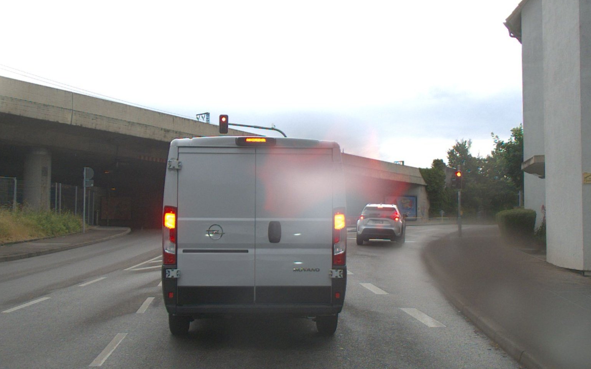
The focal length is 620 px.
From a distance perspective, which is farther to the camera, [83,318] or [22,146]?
[22,146]

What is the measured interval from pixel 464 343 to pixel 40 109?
3046cm

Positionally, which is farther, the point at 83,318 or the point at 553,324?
the point at 83,318

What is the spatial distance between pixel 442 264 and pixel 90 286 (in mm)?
8207

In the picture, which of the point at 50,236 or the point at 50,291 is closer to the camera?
the point at 50,291

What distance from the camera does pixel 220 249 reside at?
6.59 m

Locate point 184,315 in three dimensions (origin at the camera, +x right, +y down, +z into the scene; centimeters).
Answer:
(-117, 133, 649)

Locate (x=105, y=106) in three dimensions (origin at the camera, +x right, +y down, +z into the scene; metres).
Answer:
(-11.18, -4.38, 36.23)

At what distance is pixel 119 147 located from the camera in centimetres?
4007

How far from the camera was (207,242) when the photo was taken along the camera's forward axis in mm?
6597

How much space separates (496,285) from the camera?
11.1 m

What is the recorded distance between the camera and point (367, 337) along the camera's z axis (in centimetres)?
662

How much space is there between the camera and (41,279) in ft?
41.5

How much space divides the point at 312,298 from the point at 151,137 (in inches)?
1337

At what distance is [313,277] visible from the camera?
6657 millimetres

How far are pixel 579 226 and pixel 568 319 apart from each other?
5836 mm

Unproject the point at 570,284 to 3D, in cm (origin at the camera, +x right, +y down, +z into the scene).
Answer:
(477, 167, 1092)

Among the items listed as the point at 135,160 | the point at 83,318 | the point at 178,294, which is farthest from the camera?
the point at 135,160

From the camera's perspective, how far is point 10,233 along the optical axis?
22.4m

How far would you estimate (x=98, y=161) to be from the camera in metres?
43.7

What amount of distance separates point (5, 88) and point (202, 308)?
1135 inches

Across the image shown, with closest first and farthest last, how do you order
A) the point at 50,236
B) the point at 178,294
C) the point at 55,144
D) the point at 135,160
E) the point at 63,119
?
1. the point at 178,294
2. the point at 50,236
3. the point at 63,119
4. the point at 55,144
5. the point at 135,160

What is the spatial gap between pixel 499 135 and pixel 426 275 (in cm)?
2197
